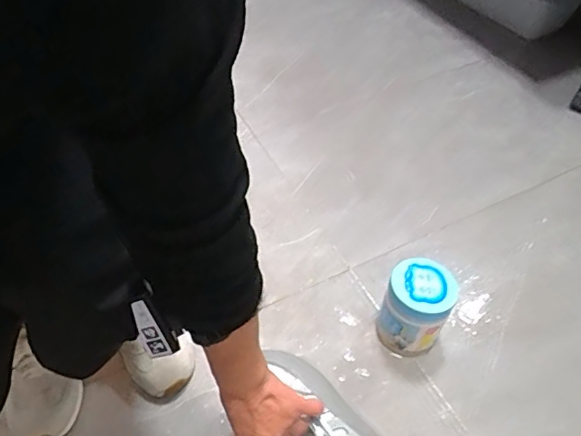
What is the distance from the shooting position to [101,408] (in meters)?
0.745

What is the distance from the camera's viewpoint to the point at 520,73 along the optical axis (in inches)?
49.93

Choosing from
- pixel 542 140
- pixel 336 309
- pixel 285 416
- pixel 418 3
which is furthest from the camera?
pixel 418 3

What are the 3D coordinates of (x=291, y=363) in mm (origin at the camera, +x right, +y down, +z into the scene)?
(1, 182, 634)

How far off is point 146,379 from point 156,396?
0.096 ft

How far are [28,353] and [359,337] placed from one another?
490 millimetres

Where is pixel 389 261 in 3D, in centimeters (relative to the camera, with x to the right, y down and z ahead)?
(18.0, 7.9, 92.4)

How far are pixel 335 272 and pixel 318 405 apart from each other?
0.359 m

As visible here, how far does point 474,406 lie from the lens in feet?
2.487

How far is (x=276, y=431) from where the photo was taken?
1.791 feet

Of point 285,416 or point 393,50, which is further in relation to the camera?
point 393,50

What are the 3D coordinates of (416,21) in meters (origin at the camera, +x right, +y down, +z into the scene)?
(0.307, -0.481, 1.238)

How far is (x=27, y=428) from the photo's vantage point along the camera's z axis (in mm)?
685

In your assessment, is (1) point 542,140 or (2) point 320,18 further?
(2) point 320,18

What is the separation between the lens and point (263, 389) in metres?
0.526

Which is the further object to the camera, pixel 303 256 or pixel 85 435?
pixel 303 256

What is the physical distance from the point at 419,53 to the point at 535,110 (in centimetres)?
30.2

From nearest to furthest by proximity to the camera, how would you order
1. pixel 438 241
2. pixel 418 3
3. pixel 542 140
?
pixel 438 241, pixel 542 140, pixel 418 3

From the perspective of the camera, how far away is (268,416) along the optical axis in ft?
1.772

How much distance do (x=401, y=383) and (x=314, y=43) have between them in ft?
2.930

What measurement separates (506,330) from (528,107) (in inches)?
23.72

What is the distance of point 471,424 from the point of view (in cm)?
74.4

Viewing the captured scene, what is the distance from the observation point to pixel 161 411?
74.0cm
